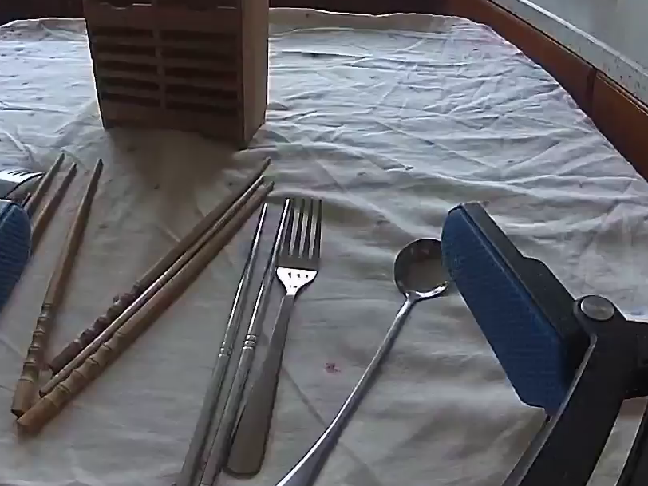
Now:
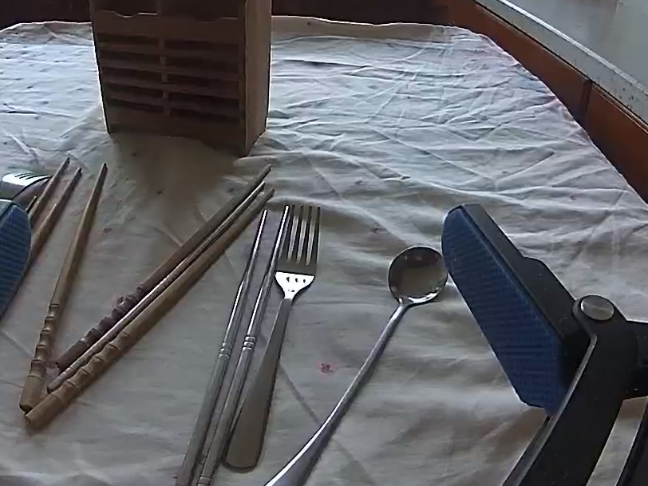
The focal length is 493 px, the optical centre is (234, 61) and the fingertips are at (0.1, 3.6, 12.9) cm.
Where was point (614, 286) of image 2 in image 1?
[629, 276]
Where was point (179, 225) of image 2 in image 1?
[176, 221]
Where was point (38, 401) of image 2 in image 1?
[30, 406]
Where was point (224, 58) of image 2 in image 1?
[221, 49]
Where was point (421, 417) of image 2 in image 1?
[434, 417]
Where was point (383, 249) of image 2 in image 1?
[388, 242]
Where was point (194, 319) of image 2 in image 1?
[193, 318]
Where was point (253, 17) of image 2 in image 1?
[250, 7]
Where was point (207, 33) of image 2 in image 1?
[202, 22]
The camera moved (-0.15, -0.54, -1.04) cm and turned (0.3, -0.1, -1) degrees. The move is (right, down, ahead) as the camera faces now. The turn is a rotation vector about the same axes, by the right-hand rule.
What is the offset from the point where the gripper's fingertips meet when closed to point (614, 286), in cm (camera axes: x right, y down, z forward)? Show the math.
Same point in image 1: (629, 276)
Lens distortion: too large to triangulate
Depth by eye ≈ 21.0 cm
Right of the camera ≈ 23.3 cm
Down from the camera ≈ 13.9 cm
From the fingertips = (right, down, depth) - fingertips = (23.3, 13.9, 21.0) - (0.1, 3.6, 12.9) = (23.2, 10.3, 8.1) cm
Between the fingers? no
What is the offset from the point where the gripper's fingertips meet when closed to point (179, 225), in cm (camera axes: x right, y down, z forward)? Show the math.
Same point in image 1: (176, 221)
Lens distortion: small
Corrected for the turn = (176, 221) rotated by (-0.3, 0.1, 1) degrees = (174, 223)
Parallax in x = 174 - 179 = -5 px, too small to triangulate
Depth by eye ≈ 31.7 cm
Right of the camera ≈ -3.7 cm
Down from the camera ≈ 11.0 cm
From the fingertips = (right, down, depth) - fingertips = (-3.7, 11.0, 31.7) - (0.1, 3.6, 12.9) = (-3.8, 7.4, 18.8) cm
Between the fingers? no
